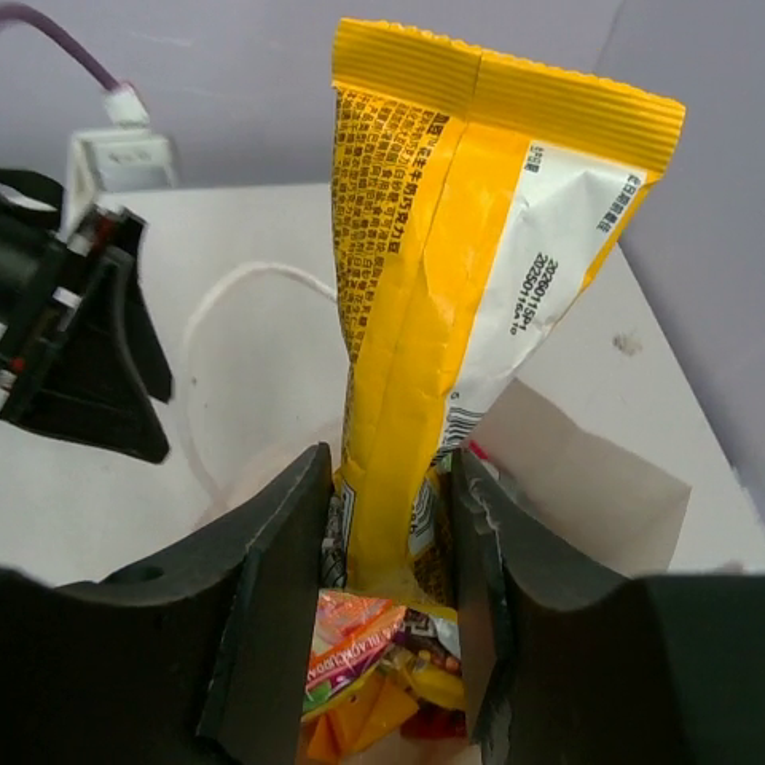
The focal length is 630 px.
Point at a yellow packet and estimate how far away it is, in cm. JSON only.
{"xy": [493, 174], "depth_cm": 11.1}
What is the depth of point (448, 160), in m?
0.111
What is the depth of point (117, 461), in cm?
52.2
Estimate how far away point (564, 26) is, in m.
0.675
